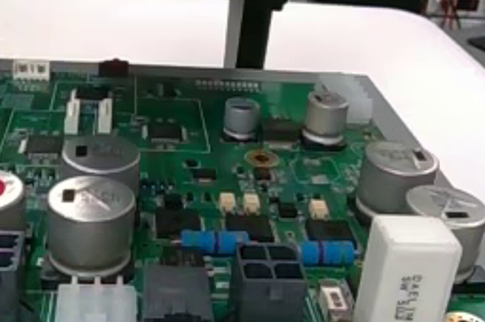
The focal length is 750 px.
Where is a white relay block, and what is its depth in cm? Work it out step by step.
Location: (408, 277)
Endpoints: (362, 278), (450, 296)
Span in the image = sqrt((450 - 362)**2 + (296 - 278)**2) = 90 px
Real span ~ 1.6 cm
Depth = focal length * real span / span in the image = 750 * 1.6 / 90 = 13.3 cm
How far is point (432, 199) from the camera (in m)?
0.165
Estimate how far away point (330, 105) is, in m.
0.218
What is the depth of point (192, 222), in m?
0.176
